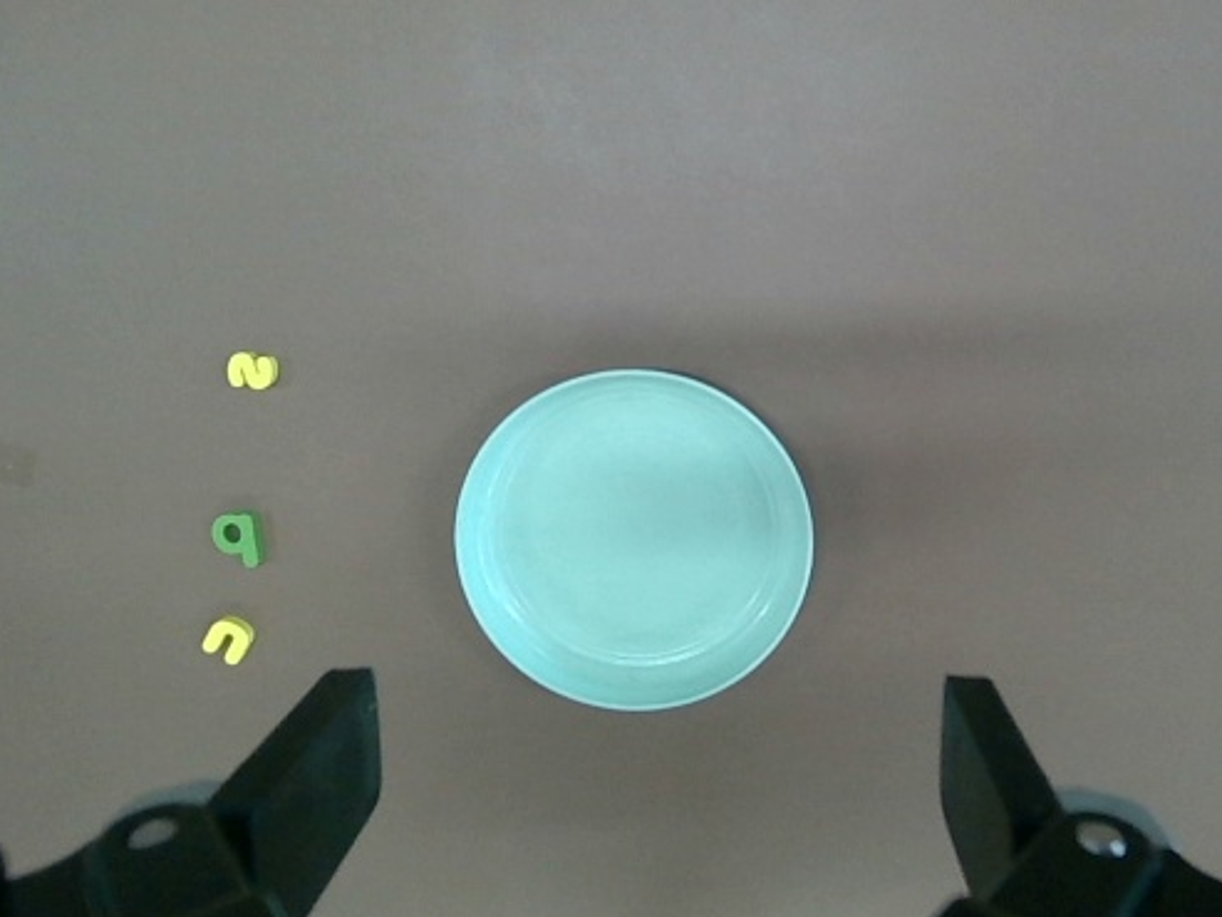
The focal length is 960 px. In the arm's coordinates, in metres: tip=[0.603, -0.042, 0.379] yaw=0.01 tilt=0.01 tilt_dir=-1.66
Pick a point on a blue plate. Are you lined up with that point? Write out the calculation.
Blue plate: pixel (635, 526)
Where the gripper would land: (707, 373)
Gap right in the image ≈ -0.043 m
Gap up in the image ≈ -0.089 m
Image right, in the arm's axes = (cos(yaw), sin(yaw)) = (cos(0.01), sin(0.01)) = (1.000, 0.010)
Image up, in the arm's axes = (-sin(yaw), cos(yaw)) = (-0.010, 1.000)
Move = gap right × image right + gap up × image up = -0.043 × (1.000, 0.010) + (-0.089) × (-0.010, 1.000) = (-0.042, -0.089) m
New position = tip + move = (0.603, -0.042) + (-0.042, -0.089) = (0.561, -0.131) m
Length of the move = √((-0.042)² + (-0.089)²) = 0.098 m
Lined up (within 0.02 m)? 0.098 ≥ 0.02, so no
